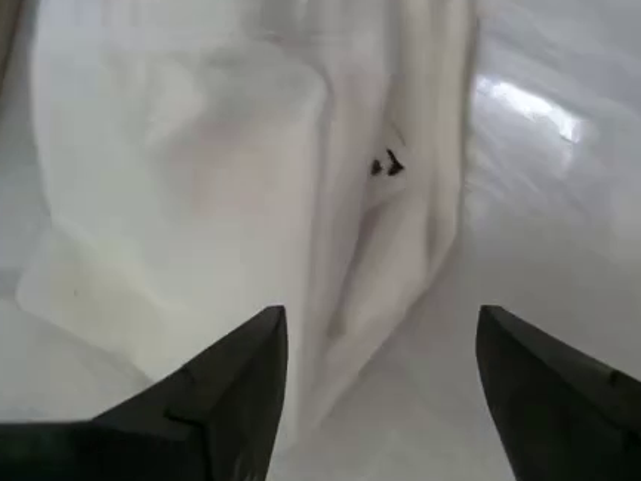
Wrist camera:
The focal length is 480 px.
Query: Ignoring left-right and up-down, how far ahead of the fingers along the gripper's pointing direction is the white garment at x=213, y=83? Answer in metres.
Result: Roughly 0.055 m.
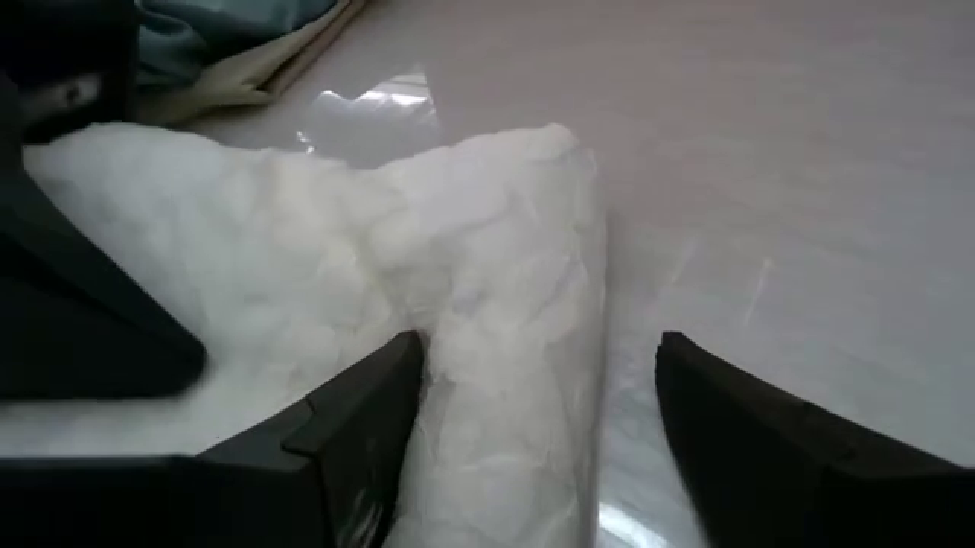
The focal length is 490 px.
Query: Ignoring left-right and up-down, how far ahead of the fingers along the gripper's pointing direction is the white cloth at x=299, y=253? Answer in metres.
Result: Roughly 0.018 m.
